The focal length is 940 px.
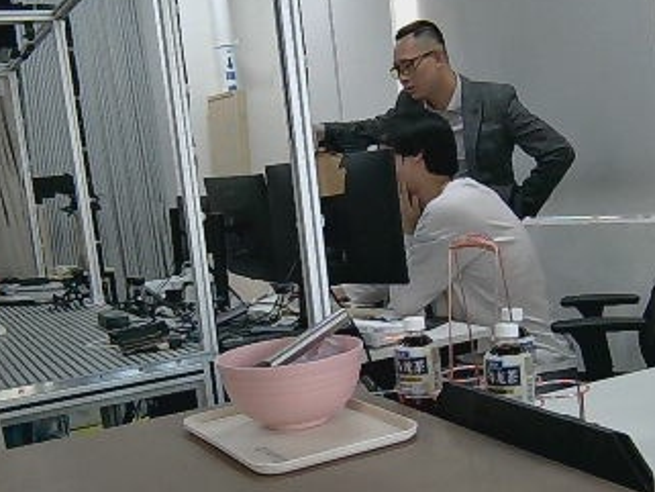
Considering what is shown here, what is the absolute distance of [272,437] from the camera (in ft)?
3.901

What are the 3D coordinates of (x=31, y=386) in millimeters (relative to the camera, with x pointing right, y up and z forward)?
(-579, -277, 1864)

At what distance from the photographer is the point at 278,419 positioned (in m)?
1.195

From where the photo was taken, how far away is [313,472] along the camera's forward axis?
1047mm

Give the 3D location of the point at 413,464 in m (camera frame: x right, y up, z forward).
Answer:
(0.095, -0.242, 1.029)

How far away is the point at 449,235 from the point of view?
248.4 centimetres

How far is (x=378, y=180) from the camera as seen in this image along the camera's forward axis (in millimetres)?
2220

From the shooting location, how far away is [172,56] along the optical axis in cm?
201.7

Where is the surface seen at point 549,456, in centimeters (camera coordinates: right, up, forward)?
(24.1, -22.7, 100.0)

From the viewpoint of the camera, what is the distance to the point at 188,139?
6.563 feet

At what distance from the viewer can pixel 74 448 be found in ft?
4.147

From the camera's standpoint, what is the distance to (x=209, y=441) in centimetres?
119.1
